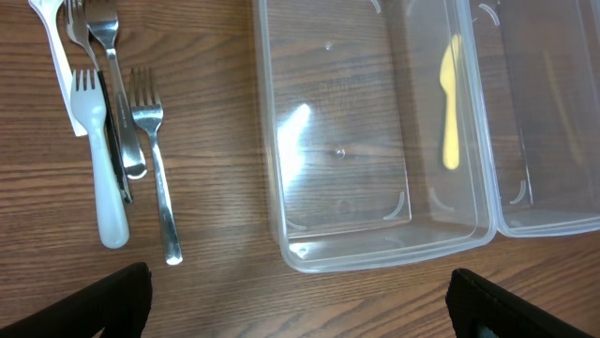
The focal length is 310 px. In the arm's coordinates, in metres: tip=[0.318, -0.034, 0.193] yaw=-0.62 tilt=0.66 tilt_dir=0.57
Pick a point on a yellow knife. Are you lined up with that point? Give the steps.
Yellow knife: at (451, 150)
Where the gripper would land if it went straight down: (239, 235)
Error right in the picture ≈ 0.194 m
Error up in the picture ≈ 0.083 m
Picture right, in the arm's axes = (cos(yaw), sin(yaw)) = (cos(-0.62), sin(-0.62)) = (0.814, -0.581)
Picture up, in the arm's axes = (-sin(yaw), cos(yaw)) = (0.581, 0.814)
Move = error right × picture right + error up × picture up = 0.194 × (0.814, -0.581) + 0.083 × (0.581, 0.814) = (0.206, -0.045) m
New position = tip + move = (0.318, -0.034) + (0.206, -0.045) = (0.524, -0.079) m
Length of the move = √(0.206² + (-0.045)²) = 0.211 m
Lined up (within 0.02 m)? 0.211 ≥ 0.02, so no
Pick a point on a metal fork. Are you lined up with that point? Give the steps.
Metal fork: at (78, 32)
Where the gripper would land if it went straight down: (239, 235)
Error right in the picture ≈ -0.150 m
Error up in the picture ≈ 0.176 m
Picture right, in the arm's axes = (cos(yaw), sin(yaw)) = (cos(-0.62), sin(-0.62)) = (0.814, -0.581)
Picture up, in the arm's axes = (-sin(yaw), cos(yaw)) = (0.581, 0.814)
Move = error right × picture right + error up × picture up = -0.150 × (0.814, -0.581) + 0.176 × (0.581, 0.814) = (-0.020, 0.230) m
New position = tip + move = (0.318, -0.034) + (-0.020, 0.230) = (0.298, 0.196) m
Length of the move = √((-0.020)² + 0.230²) = 0.231 m
Lined up (within 0.02 m)? 0.231 ≥ 0.02, so no
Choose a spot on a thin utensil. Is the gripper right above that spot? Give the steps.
Thin utensil: at (88, 106)
Where the gripper would land if it went straight down: (239, 235)
Error right in the picture ≈ -0.134 m
Error up in the picture ≈ 0.108 m
Picture right, in the arm's axes = (cos(yaw), sin(yaw)) = (cos(-0.62), sin(-0.62)) = (0.814, -0.581)
Picture up, in the arm's axes = (-sin(yaw), cos(yaw)) = (0.581, 0.814)
Move = error right × picture right + error up × picture up = -0.134 × (0.814, -0.581) + 0.108 × (0.581, 0.814) = (-0.046, 0.166) m
New position = tip + move = (0.318, -0.034) + (-0.046, 0.166) = (0.272, 0.132) m
Length of the move = √((-0.046)² + 0.166²) = 0.172 m
Lined up (within 0.02 m)? 0.172 ≥ 0.02, so no
